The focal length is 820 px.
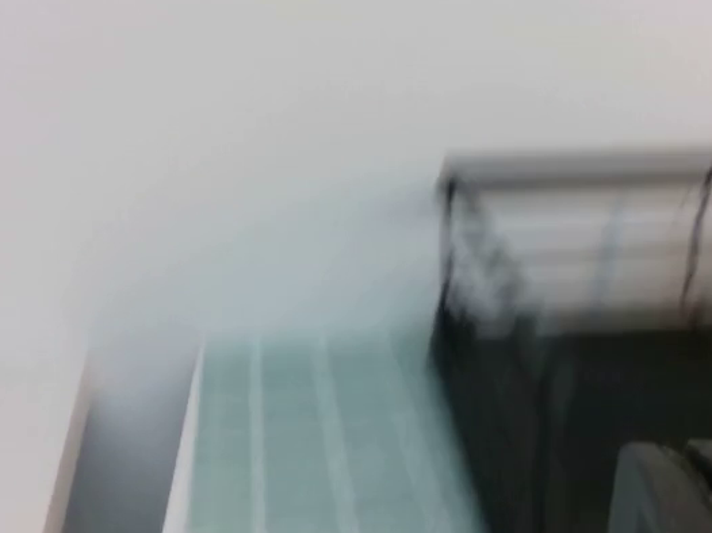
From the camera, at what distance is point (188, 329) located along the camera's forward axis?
595 mm

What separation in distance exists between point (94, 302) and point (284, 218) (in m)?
0.145

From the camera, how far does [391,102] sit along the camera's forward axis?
0.556 meters

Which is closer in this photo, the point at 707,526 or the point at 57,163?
the point at 707,526

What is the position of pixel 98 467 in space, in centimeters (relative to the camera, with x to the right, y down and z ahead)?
(-19.4, 15.1, 62.1)

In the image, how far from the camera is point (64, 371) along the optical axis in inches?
23.20

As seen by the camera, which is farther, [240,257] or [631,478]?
[240,257]

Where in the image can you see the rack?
[566, 409]

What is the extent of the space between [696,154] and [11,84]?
0.466 meters

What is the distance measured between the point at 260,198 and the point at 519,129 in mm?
185

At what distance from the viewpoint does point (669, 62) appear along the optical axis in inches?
22.37

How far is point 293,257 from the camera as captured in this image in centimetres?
58.7

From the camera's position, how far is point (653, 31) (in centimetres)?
55.8

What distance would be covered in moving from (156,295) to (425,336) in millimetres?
200

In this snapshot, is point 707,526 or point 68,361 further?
point 68,361

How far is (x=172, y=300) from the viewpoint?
0.586 metres

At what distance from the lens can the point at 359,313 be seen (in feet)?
1.999

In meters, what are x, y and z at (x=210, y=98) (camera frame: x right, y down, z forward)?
(-0.094, -0.109, 0.539)
